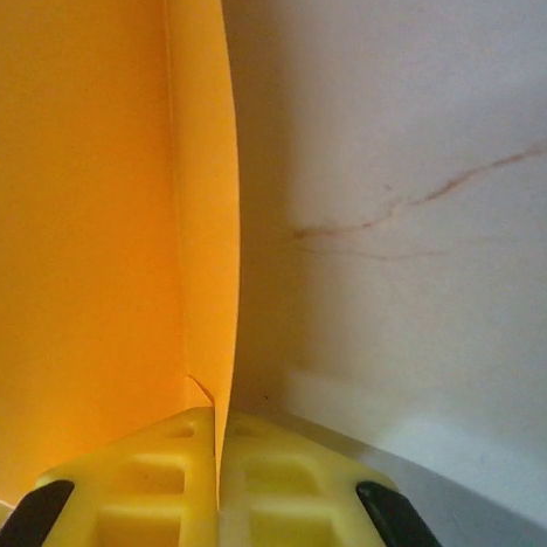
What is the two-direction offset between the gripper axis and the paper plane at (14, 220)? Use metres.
Left by 0.036 metres / up by 0.043 metres
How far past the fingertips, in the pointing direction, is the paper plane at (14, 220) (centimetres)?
About 0.6 centimetres
